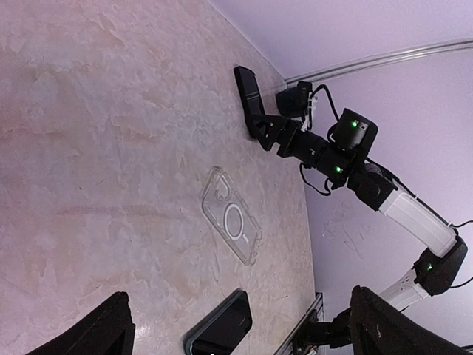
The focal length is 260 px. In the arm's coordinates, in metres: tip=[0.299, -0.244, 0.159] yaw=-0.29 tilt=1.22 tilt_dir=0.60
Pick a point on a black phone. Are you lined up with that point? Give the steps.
Black phone: at (219, 333)
Spot straight below the gripper: (72, 280)
Error right in the image ≈ 0.194 m
Error up in the image ≈ -0.067 m
Image right, in the arm's axes = (cos(yaw), sin(yaw)) = (cos(-0.29), sin(-0.29)) = (0.958, -0.286)
Image up, in the arm's axes = (-sin(yaw), cos(yaw)) = (0.286, 0.958)
Move = error right × image right + error up × image up = 0.194 × (0.958, -0.286) + (-0.067) × (0.286, 0.958) = (0.167, -0.120) m
Target = tip + move = (0.299, -0.244) + (0.167, -0.120) = (0.466, -0.364) m
Distance to move = √(0.167² + (-0.120)²) = 0.206 m
Lined up (within 0.02 m)? 0.206 ≥ 0.02, so no
